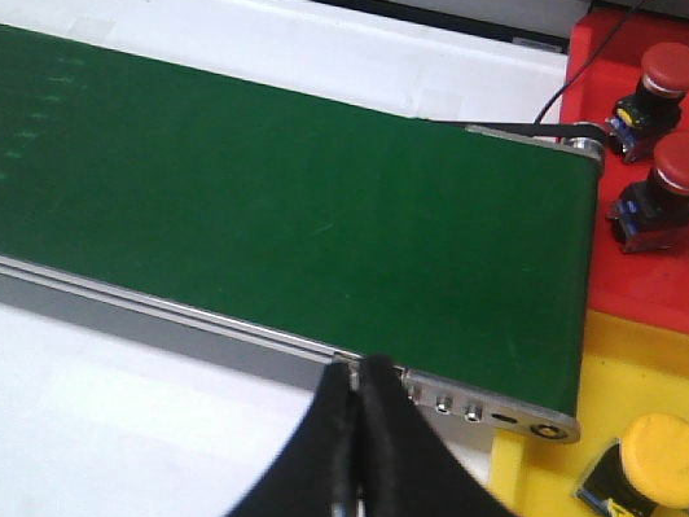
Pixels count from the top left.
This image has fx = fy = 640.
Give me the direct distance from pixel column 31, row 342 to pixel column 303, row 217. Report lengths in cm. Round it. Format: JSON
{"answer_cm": 17}
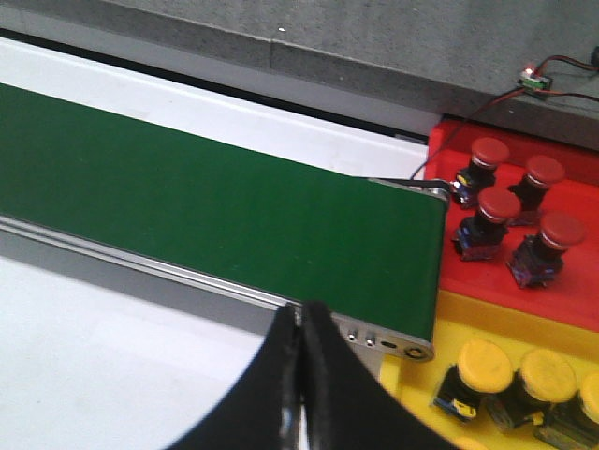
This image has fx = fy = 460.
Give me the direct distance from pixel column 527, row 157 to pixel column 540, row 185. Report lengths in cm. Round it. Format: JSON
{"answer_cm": 11}
